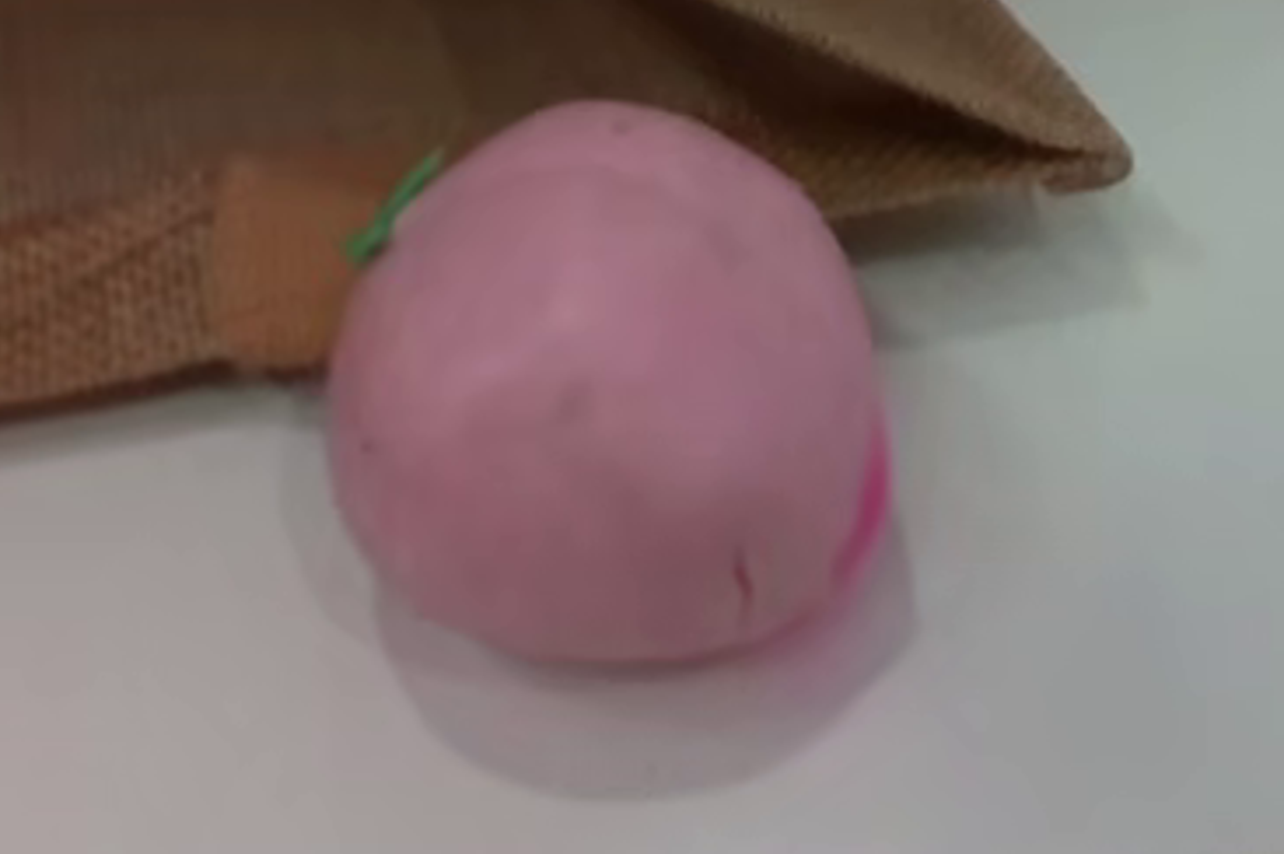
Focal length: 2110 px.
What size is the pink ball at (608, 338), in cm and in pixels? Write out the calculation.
Actual size ~ 6.2 cm
Edge pixels: (608, 106), (608, 659)
Apparent size = 659 - 106 = 553 px
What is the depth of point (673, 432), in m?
0.21
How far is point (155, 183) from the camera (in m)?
0.29
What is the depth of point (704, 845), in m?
0.21
